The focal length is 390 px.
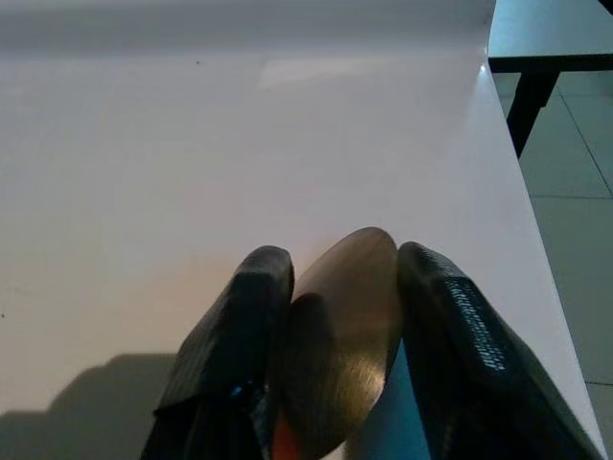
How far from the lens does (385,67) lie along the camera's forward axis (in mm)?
200

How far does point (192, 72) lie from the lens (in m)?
0.217

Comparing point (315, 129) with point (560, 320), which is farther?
point (315, 129)

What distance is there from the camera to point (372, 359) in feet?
0.273

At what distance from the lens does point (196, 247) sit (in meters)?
0.139

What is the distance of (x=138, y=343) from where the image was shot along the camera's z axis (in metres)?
0.119

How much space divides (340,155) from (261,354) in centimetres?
11.7

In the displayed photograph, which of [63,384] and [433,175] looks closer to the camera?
[63,384]

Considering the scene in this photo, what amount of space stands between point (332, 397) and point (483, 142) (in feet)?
0.418

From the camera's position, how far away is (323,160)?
0.163 m

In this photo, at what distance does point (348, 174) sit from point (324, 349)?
86mm

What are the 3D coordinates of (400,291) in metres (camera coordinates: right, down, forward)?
(0.022, 0.016, 0.096)

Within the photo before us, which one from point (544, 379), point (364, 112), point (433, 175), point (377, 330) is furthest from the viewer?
point (364, 112)

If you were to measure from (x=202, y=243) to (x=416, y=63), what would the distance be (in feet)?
0.468

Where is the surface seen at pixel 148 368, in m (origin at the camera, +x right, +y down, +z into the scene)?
(-0.048, 0.041, 0.113)

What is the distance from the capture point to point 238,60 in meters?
0.216

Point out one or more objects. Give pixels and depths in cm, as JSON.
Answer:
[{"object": "metal spoon", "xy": [339, 346], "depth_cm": 8.5}]

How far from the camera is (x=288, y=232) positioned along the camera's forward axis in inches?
5.47
